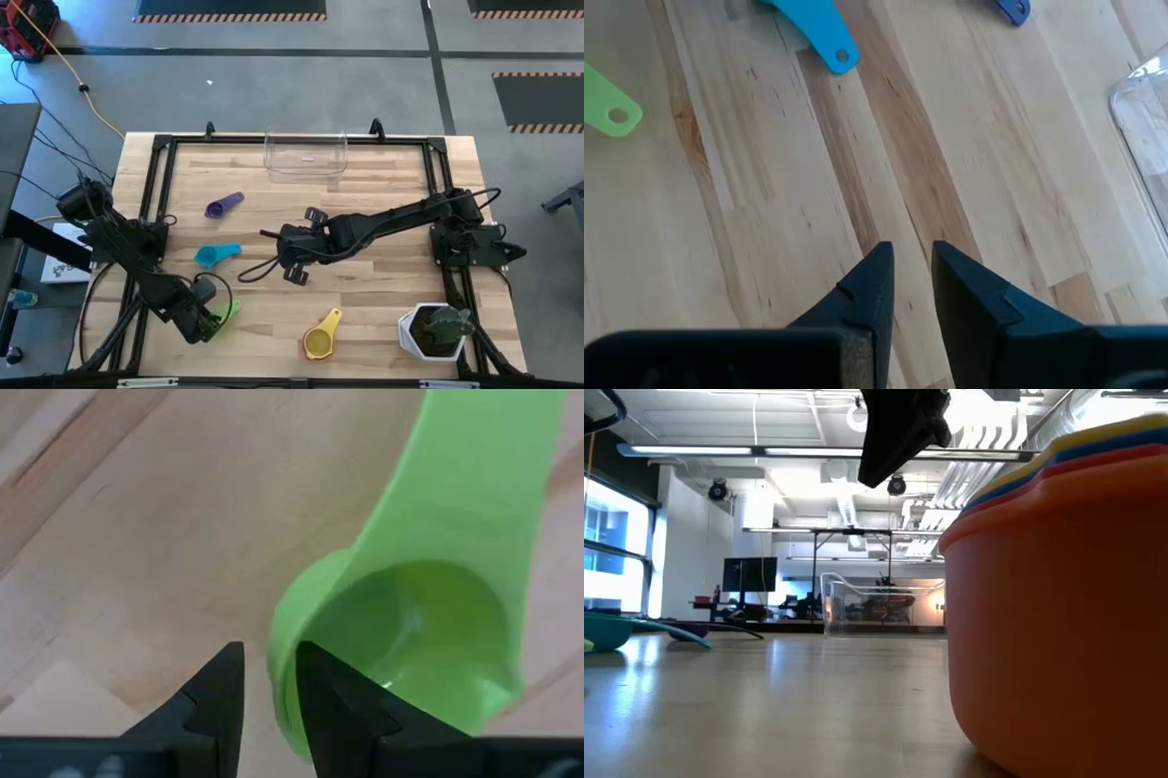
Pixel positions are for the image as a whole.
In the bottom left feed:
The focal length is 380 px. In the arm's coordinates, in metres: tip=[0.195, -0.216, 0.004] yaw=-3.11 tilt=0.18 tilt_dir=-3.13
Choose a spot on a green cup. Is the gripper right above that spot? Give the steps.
Green cup: at (414, 614)
Where the gripper would land: (260, 632)
Gap right in the image: about 0.049 m
Gap up in the image: about 0.006 m
Image right, in the arm's axes = (cos(yaw), sin(yaw)) = (cos(-3.11), sin(-3.11)) = (-1.000, -0.032)
Image up, in the arm's axes = (-sin(yaw), cos(yaw)) = (0.032, -1.000)
Move = gap right * image right + gap up * image up = 0.049 * (-1.000, -0.032) + 0.006 * (0.032, -1.000) = (-0.049, -0.008) m
Target = tip + move = (0.195, -0.216) + (-0.049, -0.008) = (0.146, -0.224) m
Length of the move = sqrt((-0.049)^2 + (-0.008)^2) = 0.050 m
Lined up (within 0.02 m)? 0.050 >= 0.02, so no
